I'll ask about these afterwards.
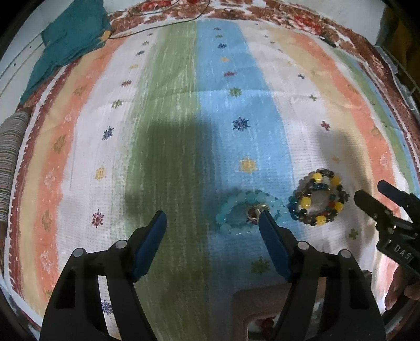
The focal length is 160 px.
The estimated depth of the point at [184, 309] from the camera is 12.3 cm.
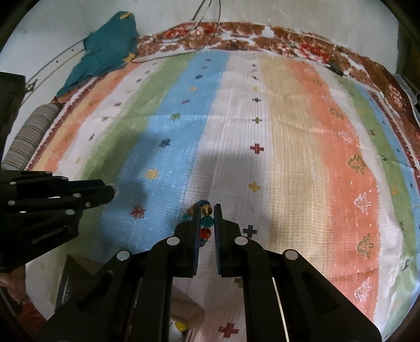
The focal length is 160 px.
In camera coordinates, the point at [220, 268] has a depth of 6.9 cm.
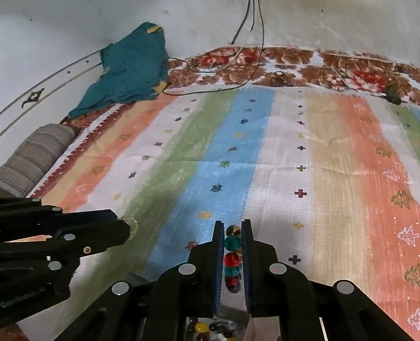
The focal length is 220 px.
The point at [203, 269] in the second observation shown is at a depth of 15.2 cm.
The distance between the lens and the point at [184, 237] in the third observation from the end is 15.3 cm.
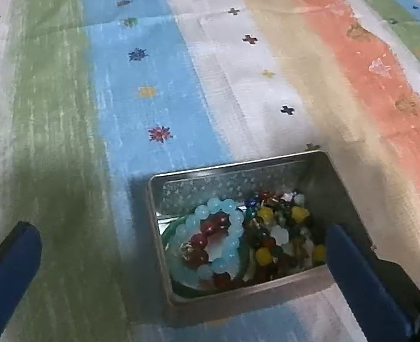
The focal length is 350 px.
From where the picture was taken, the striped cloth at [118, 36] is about 40.0 cm away.
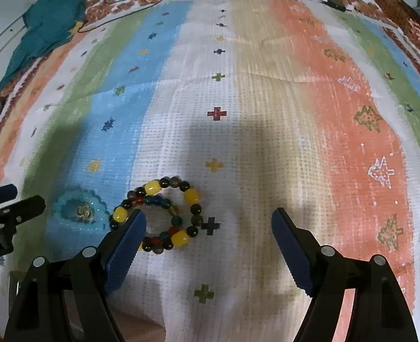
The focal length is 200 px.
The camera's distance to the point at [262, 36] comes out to 27.3 cm.
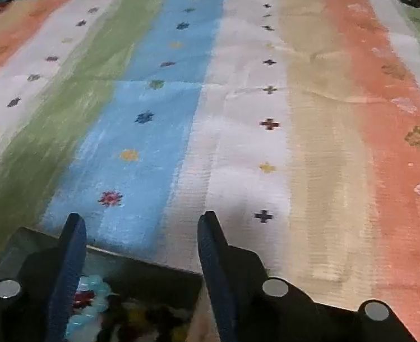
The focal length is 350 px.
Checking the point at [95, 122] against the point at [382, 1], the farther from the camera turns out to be the point at [382, 1].
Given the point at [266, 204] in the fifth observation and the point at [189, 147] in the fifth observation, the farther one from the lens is the point at [189, 147] in the fifth observation.
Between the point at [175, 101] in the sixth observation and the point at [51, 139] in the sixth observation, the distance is 15.3 cm.
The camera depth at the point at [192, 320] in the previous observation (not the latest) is 12.4 cm.
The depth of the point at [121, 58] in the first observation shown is 26.8 cm.
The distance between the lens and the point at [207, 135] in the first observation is 19.9 cm.
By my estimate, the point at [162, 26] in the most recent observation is 54.3 cm from the camera.
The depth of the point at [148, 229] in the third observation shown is 32.9 cm.
